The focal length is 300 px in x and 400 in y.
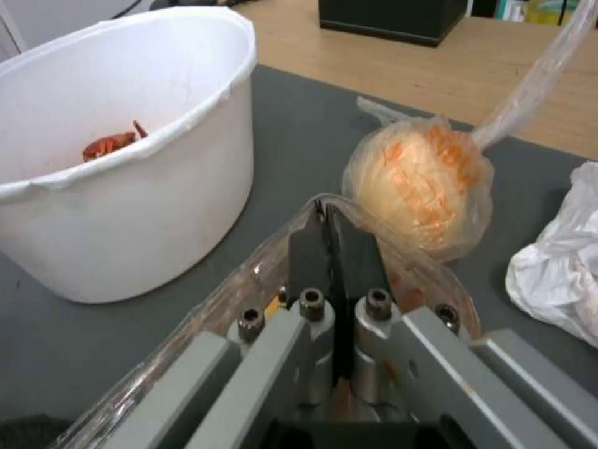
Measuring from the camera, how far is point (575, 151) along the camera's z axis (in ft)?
0.860

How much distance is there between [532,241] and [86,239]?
0.279m

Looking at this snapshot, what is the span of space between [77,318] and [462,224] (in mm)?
276

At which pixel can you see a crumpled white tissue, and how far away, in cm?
(560, 274), 16.9 cm

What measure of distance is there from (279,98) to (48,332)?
0.928 feet

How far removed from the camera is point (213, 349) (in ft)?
0.245

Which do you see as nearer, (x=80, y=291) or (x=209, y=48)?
(x=80, y=291)

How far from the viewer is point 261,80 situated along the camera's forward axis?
414 millimetres

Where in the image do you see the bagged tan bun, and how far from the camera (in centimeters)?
[417,180], 18.8 centimeters

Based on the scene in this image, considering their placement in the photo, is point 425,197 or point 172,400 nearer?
point 172,400

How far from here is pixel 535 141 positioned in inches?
10.84

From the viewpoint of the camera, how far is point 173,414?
0.200 ft

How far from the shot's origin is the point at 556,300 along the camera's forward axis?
16.8cm

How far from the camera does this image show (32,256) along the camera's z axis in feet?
0.562

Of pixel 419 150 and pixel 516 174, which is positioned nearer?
pixel 419 150

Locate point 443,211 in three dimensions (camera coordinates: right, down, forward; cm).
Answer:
(8.9, -0.5, 18.7)

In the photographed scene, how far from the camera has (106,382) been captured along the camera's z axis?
0.637 ft

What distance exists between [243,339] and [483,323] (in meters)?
0.152

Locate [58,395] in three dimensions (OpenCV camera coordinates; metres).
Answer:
(-0.155, 0.083, 0.193)
